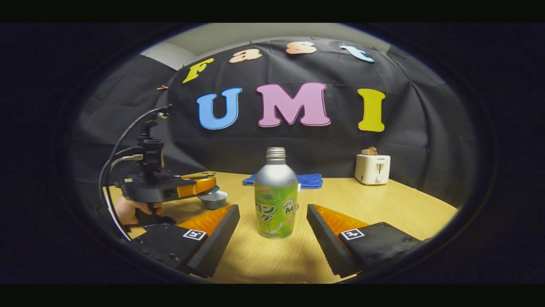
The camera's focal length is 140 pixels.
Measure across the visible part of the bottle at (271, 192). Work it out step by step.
Actual span ≈ 5.7 cm
Edges: (254, 193), (297, 192)
Apparent span = √((297 - 254)² + (193 - 192)²) = 43 px
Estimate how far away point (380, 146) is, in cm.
52.6
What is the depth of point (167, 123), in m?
0.66
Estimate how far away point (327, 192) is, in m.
0.44
